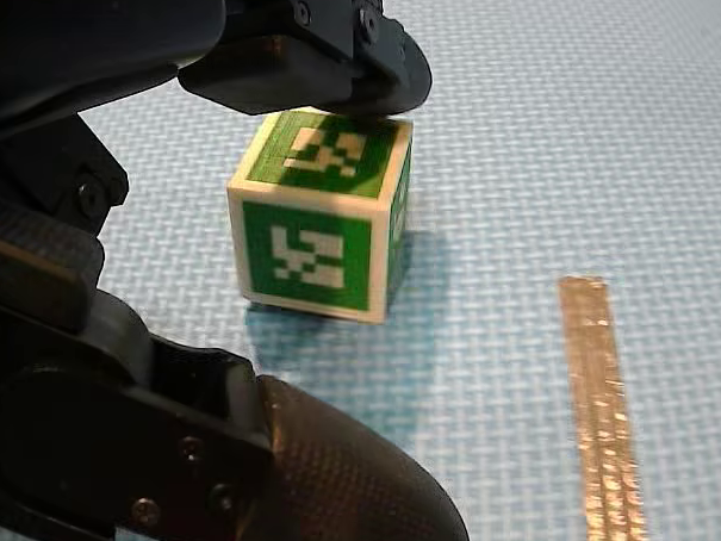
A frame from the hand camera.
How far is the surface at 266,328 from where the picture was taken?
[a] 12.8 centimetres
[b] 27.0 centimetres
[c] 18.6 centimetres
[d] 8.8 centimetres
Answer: c
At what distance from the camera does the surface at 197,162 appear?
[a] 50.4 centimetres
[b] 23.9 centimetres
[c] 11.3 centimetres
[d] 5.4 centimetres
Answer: b
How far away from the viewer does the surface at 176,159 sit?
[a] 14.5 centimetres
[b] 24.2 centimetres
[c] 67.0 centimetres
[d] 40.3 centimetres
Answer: b
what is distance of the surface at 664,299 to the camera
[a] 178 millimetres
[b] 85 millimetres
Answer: a
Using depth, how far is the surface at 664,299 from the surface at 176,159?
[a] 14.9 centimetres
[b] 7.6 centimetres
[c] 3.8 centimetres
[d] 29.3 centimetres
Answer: a
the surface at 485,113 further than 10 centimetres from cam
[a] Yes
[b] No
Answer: a
